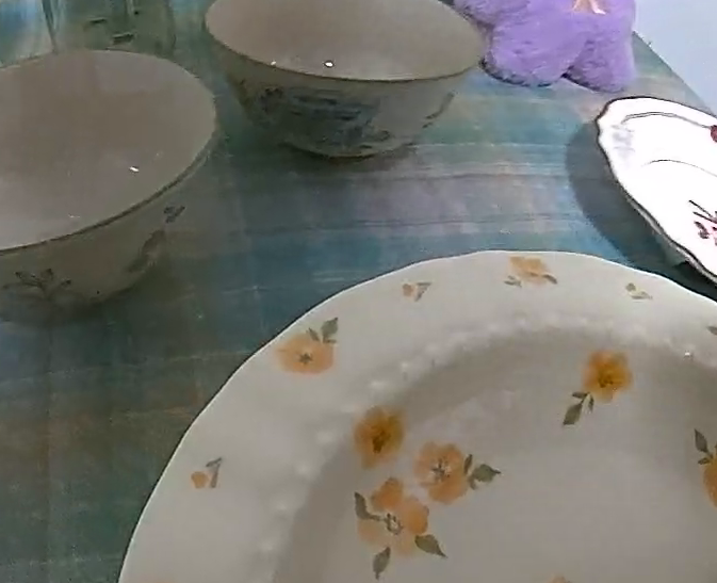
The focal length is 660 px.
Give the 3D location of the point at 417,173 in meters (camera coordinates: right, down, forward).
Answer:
(0.030, -0.059, 0.324)

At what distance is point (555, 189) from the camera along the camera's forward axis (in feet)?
1.09

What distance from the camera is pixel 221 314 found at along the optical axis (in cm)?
24.7

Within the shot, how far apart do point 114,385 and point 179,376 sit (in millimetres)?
24

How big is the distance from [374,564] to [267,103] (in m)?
0.20

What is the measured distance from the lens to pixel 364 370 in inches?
5.39

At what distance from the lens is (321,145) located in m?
0.29

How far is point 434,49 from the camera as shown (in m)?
0.31

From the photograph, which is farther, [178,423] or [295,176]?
[295,176]

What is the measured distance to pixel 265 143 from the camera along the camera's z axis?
1.074 feet

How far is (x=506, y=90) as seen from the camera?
1.318ft

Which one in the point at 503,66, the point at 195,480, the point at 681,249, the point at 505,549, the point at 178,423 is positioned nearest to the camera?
the point at 195,480

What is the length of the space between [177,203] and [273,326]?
66mm

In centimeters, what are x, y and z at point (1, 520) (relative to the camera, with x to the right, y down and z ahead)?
(-11.5, 7.1, 17.9)

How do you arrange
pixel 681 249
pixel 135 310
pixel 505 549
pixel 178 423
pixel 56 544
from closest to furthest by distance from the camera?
pixel 505 549 < pixel 56 544 < pixel 178 423 < pixel 135 310 < pixel 681 249

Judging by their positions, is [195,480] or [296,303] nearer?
[195,480]

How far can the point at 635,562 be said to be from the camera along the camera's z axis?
14.2 cm

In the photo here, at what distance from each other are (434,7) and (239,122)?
4.69 inches

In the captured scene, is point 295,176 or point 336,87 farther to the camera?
point 295,176

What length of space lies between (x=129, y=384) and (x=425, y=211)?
0.16 metres

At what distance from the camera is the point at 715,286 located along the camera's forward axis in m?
0.30

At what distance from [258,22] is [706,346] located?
0.25 m

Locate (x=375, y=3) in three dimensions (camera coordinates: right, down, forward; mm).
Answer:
(14, -154, 327)
